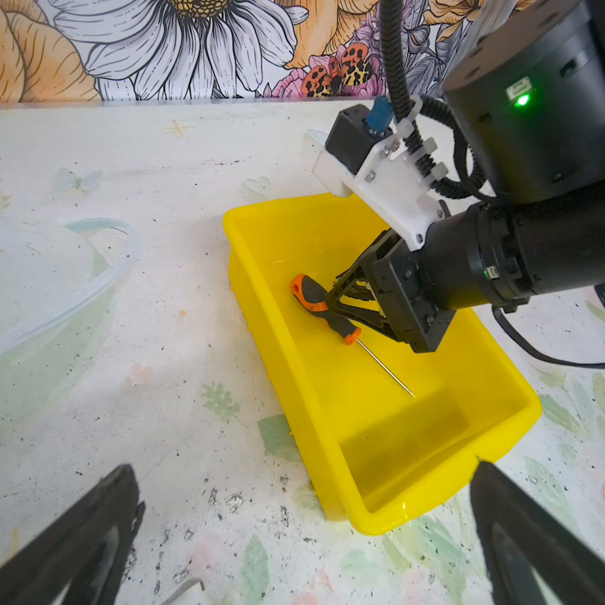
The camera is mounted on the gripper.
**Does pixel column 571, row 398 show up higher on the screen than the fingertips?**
yes

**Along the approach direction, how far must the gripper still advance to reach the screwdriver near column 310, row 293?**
around 0.236 meters

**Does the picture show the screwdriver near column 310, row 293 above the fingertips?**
yes

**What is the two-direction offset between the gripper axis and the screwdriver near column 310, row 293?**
0.005 meters to the right, 0.062 meters down

